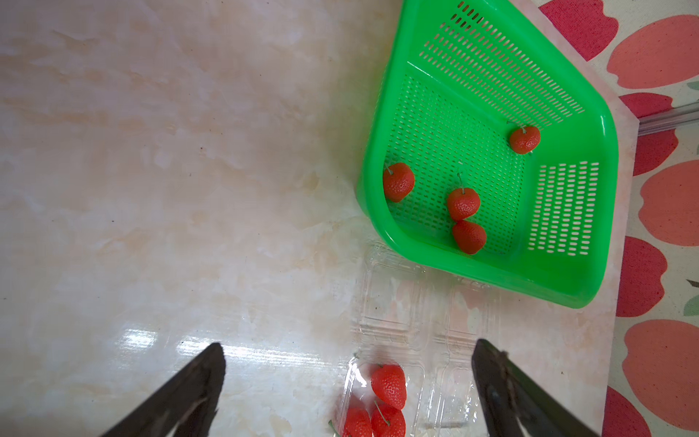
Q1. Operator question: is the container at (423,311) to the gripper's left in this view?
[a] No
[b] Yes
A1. a

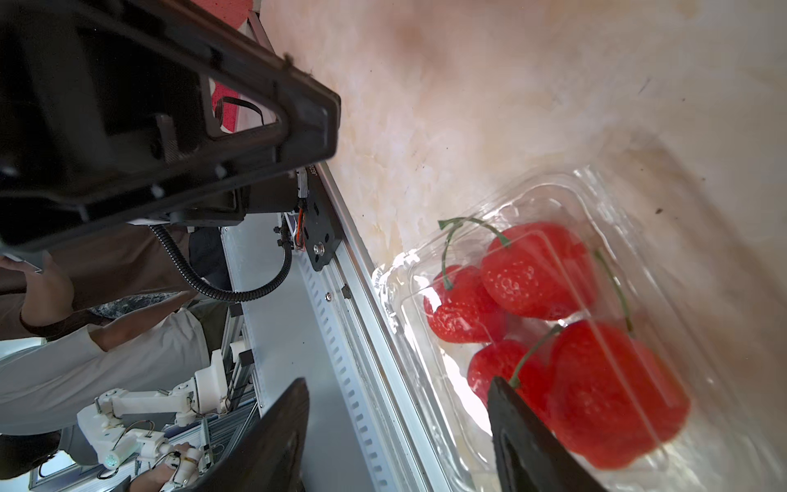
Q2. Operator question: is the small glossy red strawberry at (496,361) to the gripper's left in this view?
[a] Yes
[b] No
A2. b

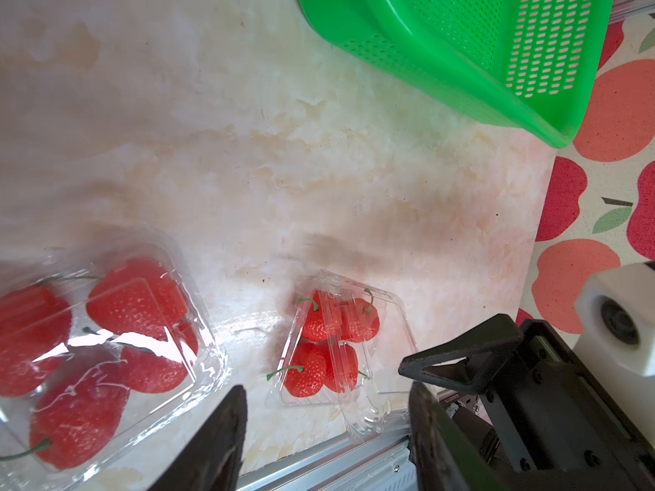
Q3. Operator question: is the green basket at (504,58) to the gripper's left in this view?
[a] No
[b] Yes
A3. a

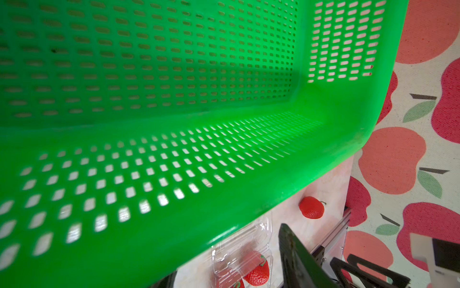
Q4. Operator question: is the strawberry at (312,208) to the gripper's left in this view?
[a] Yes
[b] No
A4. b

